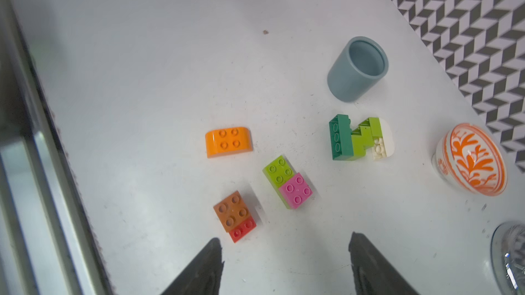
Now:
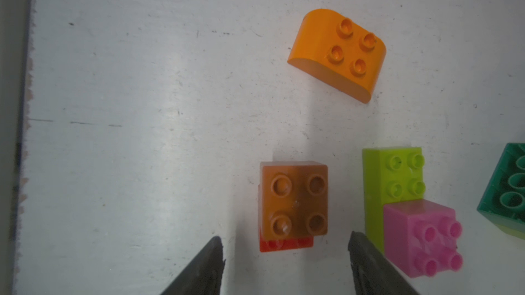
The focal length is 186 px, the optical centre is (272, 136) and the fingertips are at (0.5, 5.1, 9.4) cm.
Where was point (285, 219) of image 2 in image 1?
[232, 219]
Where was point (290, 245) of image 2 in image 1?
[245, 230]
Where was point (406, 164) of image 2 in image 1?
[278, 165]
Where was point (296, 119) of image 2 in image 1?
[224, 178]
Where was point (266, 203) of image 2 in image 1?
[221, 218]
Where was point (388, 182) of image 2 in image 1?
[274, 177]
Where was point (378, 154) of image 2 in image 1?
[265, 169]
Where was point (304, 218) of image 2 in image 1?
[236, 213]
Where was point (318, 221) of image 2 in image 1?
[242, 211]
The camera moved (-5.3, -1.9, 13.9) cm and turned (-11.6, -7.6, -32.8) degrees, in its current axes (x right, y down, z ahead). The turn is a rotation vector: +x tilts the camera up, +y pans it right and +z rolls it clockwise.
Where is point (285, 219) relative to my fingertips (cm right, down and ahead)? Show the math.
Same point in image 1: (232, 219)
Lens distortion: small
Without the rotation = (232, 219) rotated by (11.6, 7.6, 32.8) degrees = (232, 152)
Shift in y = 152 - 219 = -67 px
Pixels from centre = 152 - 136 = 16 px
Depth = (focal length * move down - pixels from centre * move ahead) / shift = (186 * (-1.9) - 16 * 13.9) / (-67) = (-353.4 - 222.4) / (-67) = -575.8 / (-67) = 8.6 cm
Right of the camera ~ 0.6 cm
Down from the camera ~ 3.6 cm
From the fingertips = (right, down, depth) - fingertips = (0.6, 3.6, 8.6) - (0.5, 5.1, 9.4) = (0.1, -1.5, -0.8) cm
Would the fingertips close on that exact spot? maybe
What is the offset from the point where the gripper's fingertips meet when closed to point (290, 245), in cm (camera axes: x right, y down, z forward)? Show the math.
Same point in image 1: (245, 230)
Lens distortion: small
Without the rotation = (245, 230) rotated by (11.6, 7.6, 32.8) degrees = (237, 167)
Shift in y = 167 - 245 = -78 px
Pixels from centre = 167 - 136 = 31 px
Depth = (focal length * move down - pixels from centre * move ahead) / shift = (186 * (-1.9) - 31 * 13.9) / (-78) = (-353.4 - 430.9) / (-78) = -784.3 / (-78) = 10.1 cm
Right of the camera ~ 1.0 cm
Down from the camera ~ 5.6 cm
From the fingertips = (right, down, depth) - fingertips = (1.0, 5.6, 10.1) - (0.5, 5.1, 9.4) = (0.5, 0.5, 0.7) cm
Would the fingertips close on that exact spot? yes
